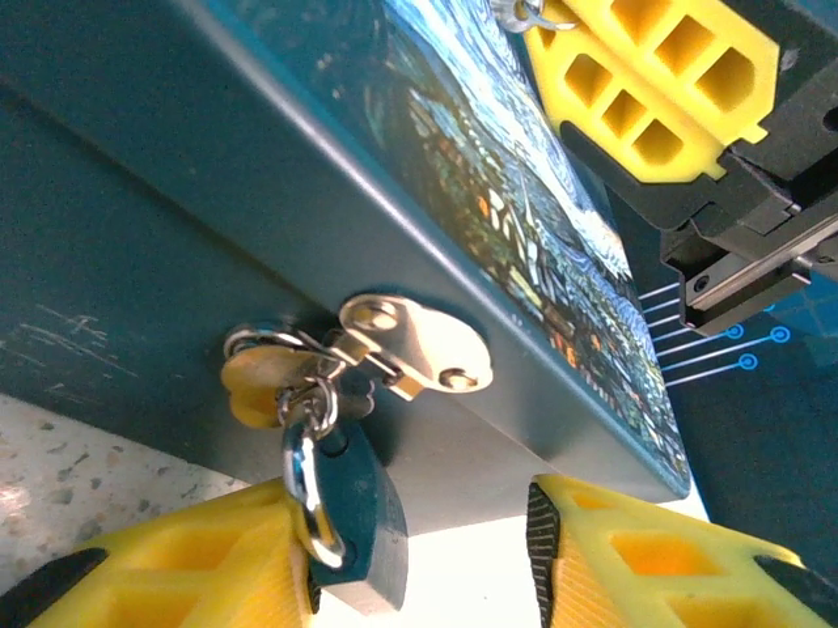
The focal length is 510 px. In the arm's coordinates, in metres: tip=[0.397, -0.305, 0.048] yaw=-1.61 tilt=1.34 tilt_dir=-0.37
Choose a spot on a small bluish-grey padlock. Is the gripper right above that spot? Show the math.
Small bluish-grey padlock: pixel (351, 523)
Spot straight below the gripper: (425, 500)
Error right in the picture ≈ -0.019 m
Error up in the picture ≈ -0.010 m
Picture right, in the arm's axes = (cos(yaw), sin(yaw)) = (cos(-1.61), sin(-1.61)) = (-0.039, -0.999)
Picture up, in the arm's axes = (-sin(yaw), cos(yaw)) = (0.999, -0.039)
Move = error right × picture right + error up × picture up = -0.019 × (-0.039, -0.999) + (-0.010) × (0.999, -0.039) = (-0.009, 0.019) m
New position = tip + move = (0.397, -0.305) + (-0.009, 0.019) = (0.388, -0.286) m
Length of the move = √((-0.009)² + 0.019²) = 0.021 m
Lined up (within 0.02 m)? 0.021 ≥ 0.02, so no
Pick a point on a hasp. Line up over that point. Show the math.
Hasp: pixel (417, 343)
Spot straight below the gripper: (425, 500)
Error right in the picture ≈ -0.038 m
Error up in the picture ≈ 0.001 m
Picture right, in the arm's axes = (cos(yaw), sin(yaw)) = (cos(-1.61), sin(-1.61)) = (-0.039, -0.999)
Picture up, in the arm's axes = (-sin(yaw), cos(yaw)) = (0.999, -0.039)
Move = error right × picture right + error up × picture up = -0.038 × (-0.039, -0.999) + 0.001 × (0.999, -0.039) = (0.002, 0.038) m
New position = tip + move = (0.397, -0.305) + (0.002, 0.038) = (0.399, -0.267) m
Length of the move = √(0.002² + 0.038²) = 0.038 m
Lined up before moving (within 0.02 m)? 0.038 ≥ 0.02, so no
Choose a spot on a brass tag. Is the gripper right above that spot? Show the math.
Brass tag: pixel (255, 380)
Spot straight below the gripper: (425, 500)
Error right in the picture ≈ -0.042 m
Error up in the picture ≈ 0.002 m
Picture right, in the arm's axes = (cos(yaw), sin(yaw)) = (cos(-1.61), sin(-1.61)) = (-0.039, -0.999)
Picture up, in the arm's axes = (-sin(yaw), cos(yaw)) = (0.999, -0.039)
Move = error right × picture right + error up × picture up = -0.042 × (-0.039, -0.999) + 0.002 × (0.999, -0.039) = (0.004, 0.042) m
New position = tip + move = (0.397, -0.305) + (0.004, 0.042) = (0.401, -0.263) m
Length of the move = √(0.004² + 0.042²) = 0.042 m
Lined up (within 0.02 m)? 0.042 ≥ 0.02, so no
